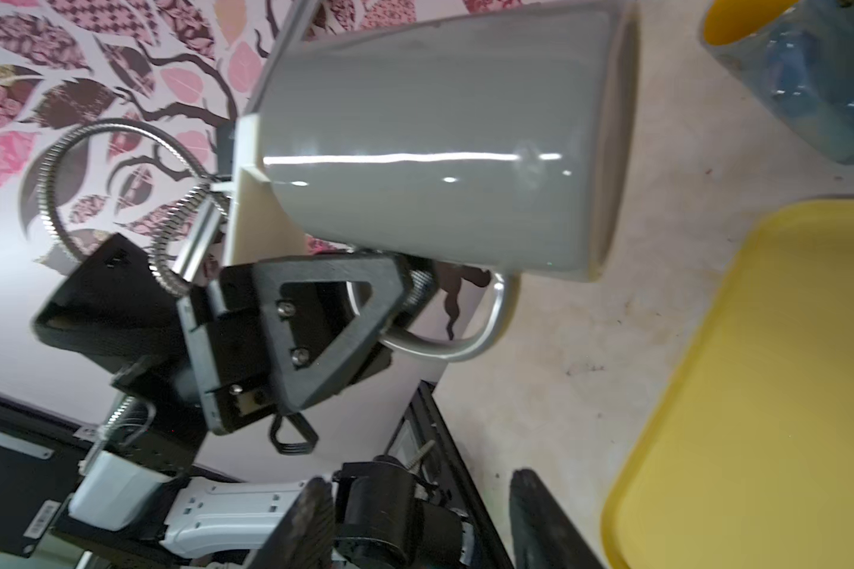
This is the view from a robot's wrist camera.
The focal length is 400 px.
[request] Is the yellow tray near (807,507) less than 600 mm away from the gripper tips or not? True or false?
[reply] True.
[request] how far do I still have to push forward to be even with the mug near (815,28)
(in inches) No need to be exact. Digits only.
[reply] 7
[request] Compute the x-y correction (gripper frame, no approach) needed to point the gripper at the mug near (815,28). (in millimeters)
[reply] right: 223, up: 97
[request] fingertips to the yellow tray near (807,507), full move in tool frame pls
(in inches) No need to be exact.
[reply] right: 8, down: 4, forward: 3
